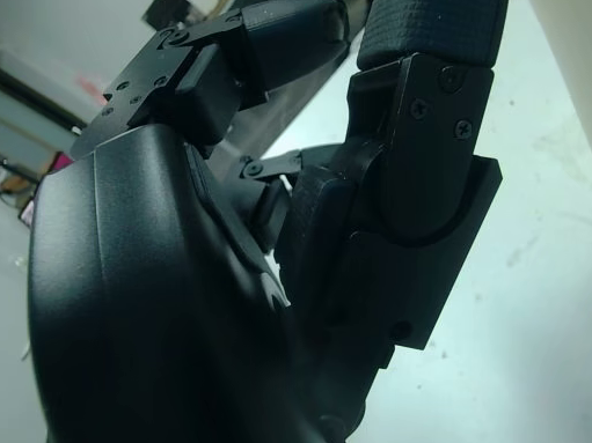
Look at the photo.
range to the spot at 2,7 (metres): 3.6
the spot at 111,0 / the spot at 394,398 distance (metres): 4.5
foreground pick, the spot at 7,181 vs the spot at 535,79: spot at 535,79
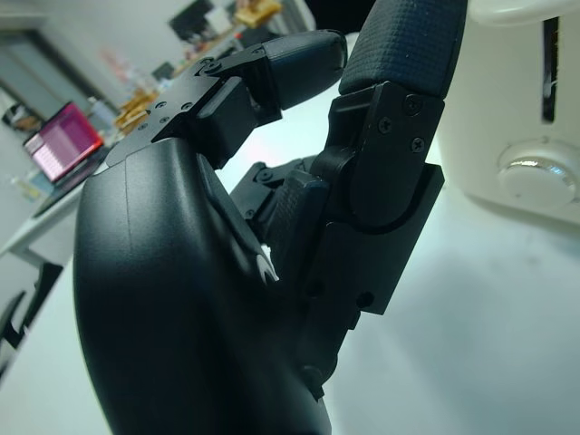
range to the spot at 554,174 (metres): 0.1
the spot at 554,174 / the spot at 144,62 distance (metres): 4.5
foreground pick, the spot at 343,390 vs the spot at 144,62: spot at 343,390
